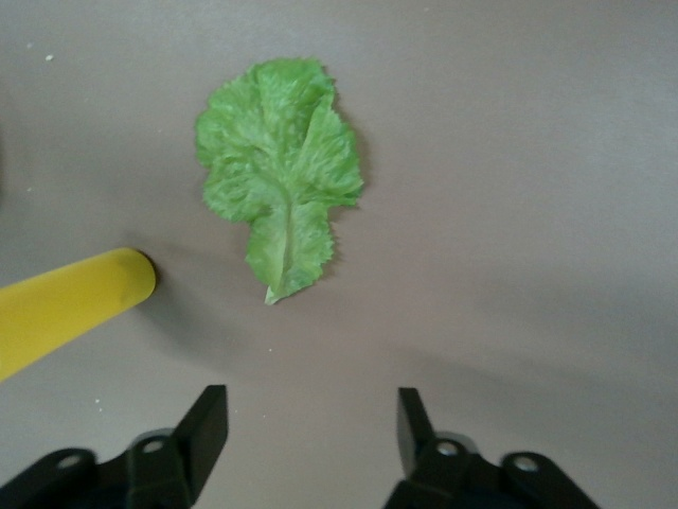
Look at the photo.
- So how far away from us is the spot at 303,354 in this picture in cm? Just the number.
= 33.1
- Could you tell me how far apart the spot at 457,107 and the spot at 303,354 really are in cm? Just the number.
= 21.5
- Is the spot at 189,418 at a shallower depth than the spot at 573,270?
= yes
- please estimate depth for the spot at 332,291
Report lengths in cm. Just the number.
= 31.2
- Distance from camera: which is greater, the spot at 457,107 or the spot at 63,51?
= spot at 63,51
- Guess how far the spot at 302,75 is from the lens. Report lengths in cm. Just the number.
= 26.6
